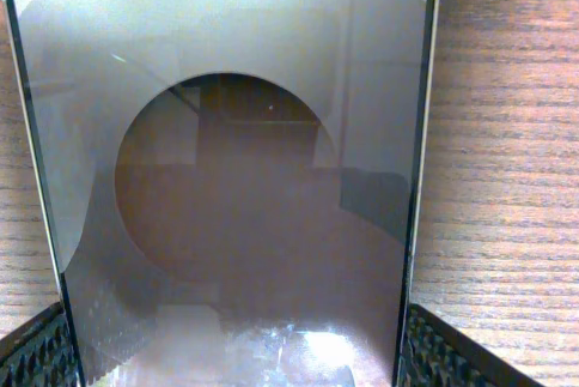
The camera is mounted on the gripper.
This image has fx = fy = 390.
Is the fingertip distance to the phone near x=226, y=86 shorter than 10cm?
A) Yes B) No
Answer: A)
